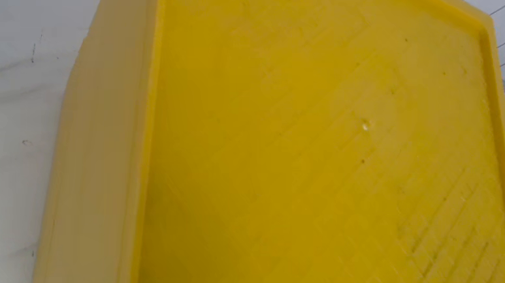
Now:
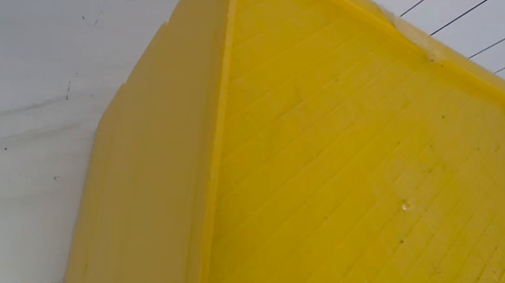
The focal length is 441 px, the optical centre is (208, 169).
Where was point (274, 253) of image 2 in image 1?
[224, 168]
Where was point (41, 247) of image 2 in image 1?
[13, 211]
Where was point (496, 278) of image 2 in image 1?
[464, 198]
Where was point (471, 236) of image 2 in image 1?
[437, 157]
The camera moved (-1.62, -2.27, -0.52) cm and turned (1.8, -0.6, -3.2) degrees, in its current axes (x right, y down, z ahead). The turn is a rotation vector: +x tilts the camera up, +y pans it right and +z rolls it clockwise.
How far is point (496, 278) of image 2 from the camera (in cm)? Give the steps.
Same point in image 1: (464, 198)
Lens distortion: small, but non-square pixels can throw off triangulation
Depth by eye: about 21.1 cm
